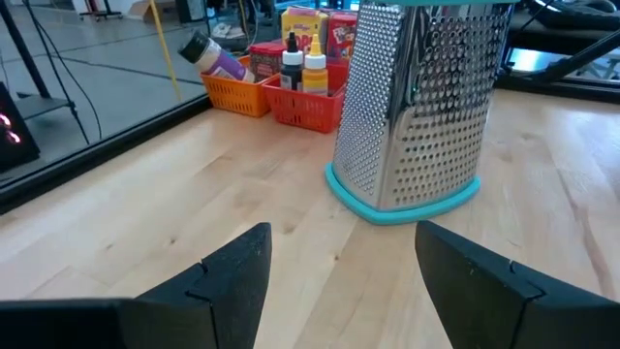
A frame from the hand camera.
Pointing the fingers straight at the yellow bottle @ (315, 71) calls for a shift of 1 centimeter to the left and 5 centimeters up.
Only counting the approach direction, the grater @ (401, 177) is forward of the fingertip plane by 16 centimeters.
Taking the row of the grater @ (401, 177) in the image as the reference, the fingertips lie below it.
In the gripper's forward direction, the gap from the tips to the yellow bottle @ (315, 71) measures 34 centimeters.
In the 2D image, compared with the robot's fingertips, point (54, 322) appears lower.
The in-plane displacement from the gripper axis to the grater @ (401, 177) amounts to 7 centimeters to the right and 4 centimeters down.
